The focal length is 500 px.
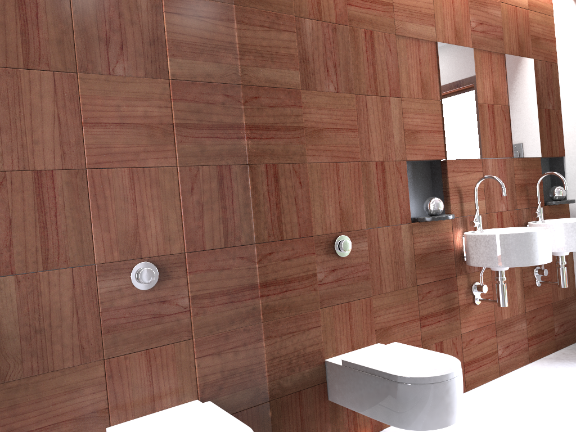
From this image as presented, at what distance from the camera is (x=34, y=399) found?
1539 millimetres

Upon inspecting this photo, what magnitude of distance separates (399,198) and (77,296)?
1.07 metres

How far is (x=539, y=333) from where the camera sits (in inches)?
41.4

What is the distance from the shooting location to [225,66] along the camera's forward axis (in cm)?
195

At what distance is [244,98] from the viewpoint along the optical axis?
1.97 m

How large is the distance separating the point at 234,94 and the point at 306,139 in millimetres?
468

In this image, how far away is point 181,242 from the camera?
5.99 ft

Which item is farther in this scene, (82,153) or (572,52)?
(82,153)

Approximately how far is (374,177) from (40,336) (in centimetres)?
114

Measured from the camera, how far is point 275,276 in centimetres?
189

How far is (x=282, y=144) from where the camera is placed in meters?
1.78

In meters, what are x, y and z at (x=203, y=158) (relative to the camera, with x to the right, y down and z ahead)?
(-0.32, -0.21, 1.88)

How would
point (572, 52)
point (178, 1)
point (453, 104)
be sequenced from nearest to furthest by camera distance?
point (572, 52) → point (453, 104) → point (178, 1)

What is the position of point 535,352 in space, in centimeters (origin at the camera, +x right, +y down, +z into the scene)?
(53, 29, 106)

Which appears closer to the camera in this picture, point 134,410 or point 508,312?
point 508,312

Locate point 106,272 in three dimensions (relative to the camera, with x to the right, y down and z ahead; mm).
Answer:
(-609, 189, 1669)

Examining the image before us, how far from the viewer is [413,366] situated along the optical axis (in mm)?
1350

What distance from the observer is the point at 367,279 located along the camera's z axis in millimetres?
1472

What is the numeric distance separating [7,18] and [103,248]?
77 centimetres

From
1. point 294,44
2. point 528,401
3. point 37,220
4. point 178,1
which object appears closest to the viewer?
point 528,401

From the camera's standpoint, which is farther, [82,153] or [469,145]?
[82,153]

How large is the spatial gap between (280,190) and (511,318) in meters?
0.94

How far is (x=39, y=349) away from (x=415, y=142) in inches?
50.6
